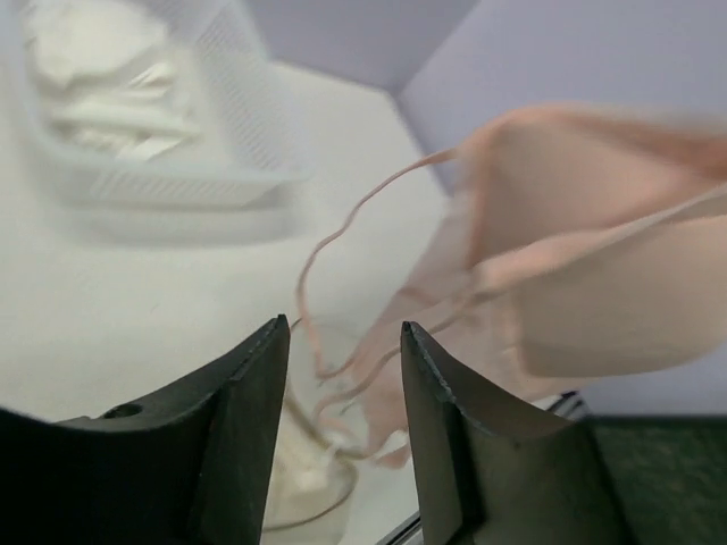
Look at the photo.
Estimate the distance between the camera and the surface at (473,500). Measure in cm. The distance between the lens and the surface at (473,500) is 6.0 centimetres.
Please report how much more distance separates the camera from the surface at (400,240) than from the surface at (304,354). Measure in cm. The camera's distance to the surface at (400,240) is greater than its distance to the surface at (304,354) by 22.2 centimetres.
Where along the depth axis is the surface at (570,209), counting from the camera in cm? The range from the camera to the surface at (570,209) is 15.9 centimetres.
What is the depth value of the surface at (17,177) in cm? The surface at (17,177) appears at a camera distance of 39.2 centimetres.
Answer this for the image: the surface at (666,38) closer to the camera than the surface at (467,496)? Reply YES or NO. NO
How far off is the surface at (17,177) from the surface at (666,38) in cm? A string stretched from the surface at (666,38) to the surface at (17,177) would measure 83.6 centimetres.
